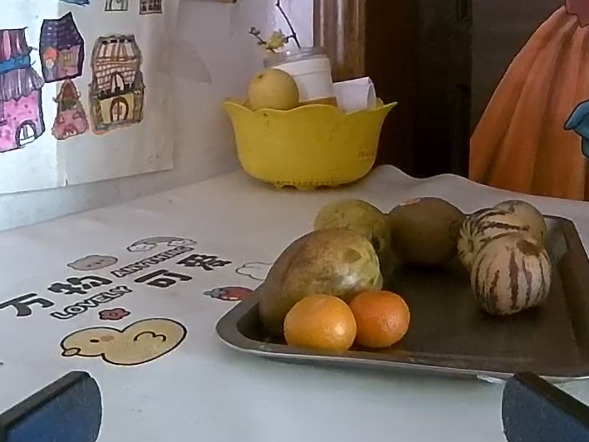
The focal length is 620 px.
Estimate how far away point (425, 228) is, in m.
0.426
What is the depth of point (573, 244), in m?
0.425
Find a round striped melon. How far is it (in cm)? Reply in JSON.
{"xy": [512, 268], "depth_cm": 33.3}
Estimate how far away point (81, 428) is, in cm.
11.4
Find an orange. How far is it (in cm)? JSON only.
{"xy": [379, 313], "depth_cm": 30.4}
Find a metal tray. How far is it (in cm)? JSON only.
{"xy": [564, 339], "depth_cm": 30.5}
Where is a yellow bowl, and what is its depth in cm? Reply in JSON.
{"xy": [305, 148], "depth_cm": 68.1}
